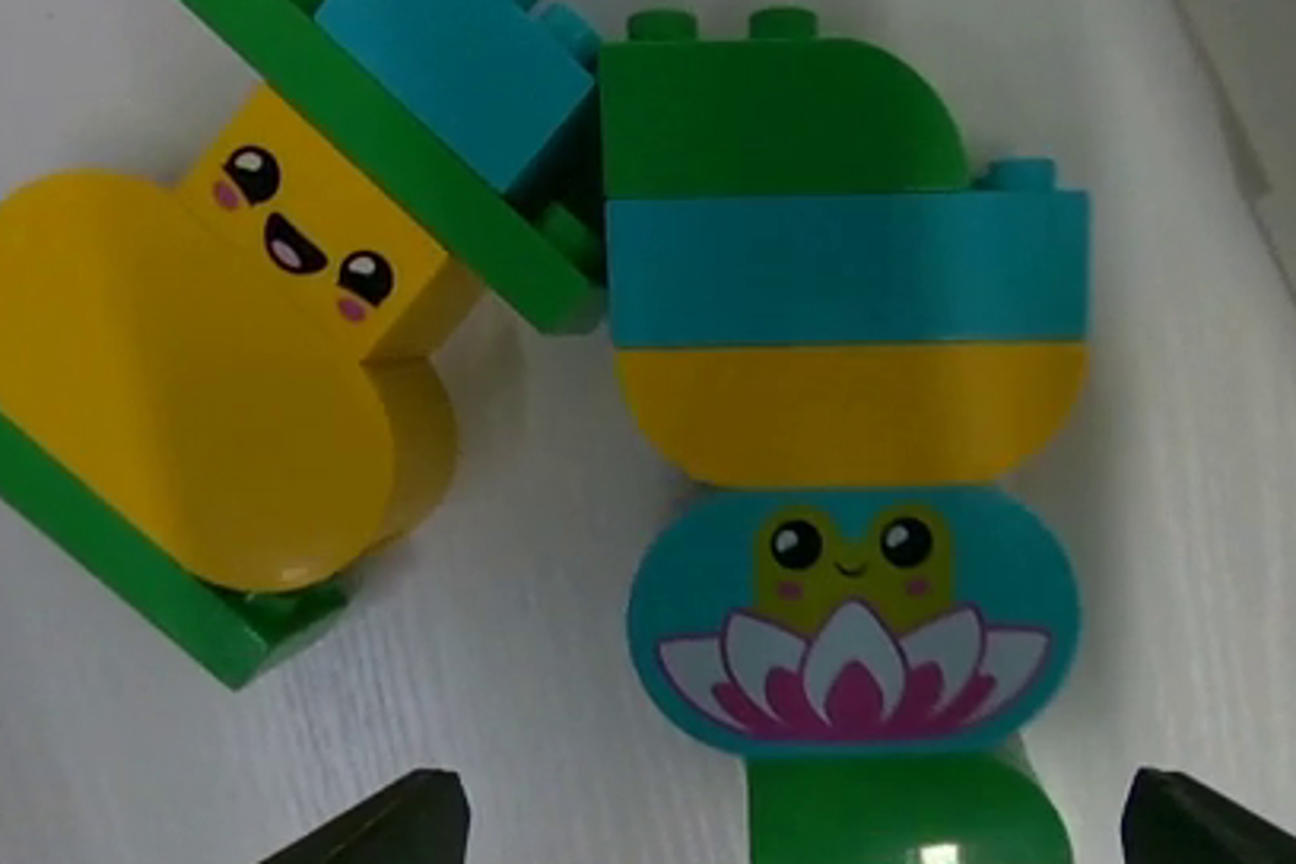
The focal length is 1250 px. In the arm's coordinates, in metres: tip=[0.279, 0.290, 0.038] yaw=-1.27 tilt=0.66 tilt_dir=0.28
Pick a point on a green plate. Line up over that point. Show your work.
Green plate: at (87, 519)
Going straight down, the gripper lands at: (789, 734)
Error right in the picture ≈ -0.095 m
Error up in the picture ≈ 0.032 m
Picture right, in the arm's axes = (cos(yaw), sin(yaw)) = (cos(-1.27), sin(-1.27)) = (0.296, -0.955)
Picture up, in the arm's axes = (-sin(yaw), cos(yaw)) = (0.955, 0.296)
Move = error right × picture right + error up × picture up = -0.095 × (0.296, -0.955) + 0.032 × (0.955, 0.296) = (0.002, 0.100) m
Goal = tip + move = (0.279, 0.290) + (0.002, 0.100) = (0.281, 0.390) m
Length of the move = √(0.002² + 0.100²) = 0.100 m
Already lined up (within 0.02 m)? 0.100 ≥ 0.02, so no
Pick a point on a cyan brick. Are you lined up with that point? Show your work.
Cyan brick: at (459, 52)
Going straight down, the gripper lands at: (789, 734)
Error right in the picture ≈ -0.040 m
Error up in the picture ≈ 0.091 m
Picture right, in the arm's axes = (cos(yaw), sin(yaw)) = (cos(-1.27), sin(-1.27)) = (0.296, -0.955)
Picture up, in the arm's axes = (-sin(yaw), cos(yaw)) = (0.955, 0.296)
Move = error right × picture right + error up × picture up = -0.040 × (0.296, -0.955) + 0.091 × (0.955, 0.296) = (0.075, 0.065) m
Goal = tip + move = (0.279, 0.290) + (0.075, 0.065) = (0.354, 0.355) m
Length of the move = √(0.075² + 0.065²) = 0.099 m
Lined up (within 0.02 m)? 0.099 ≥ 0.02, so no
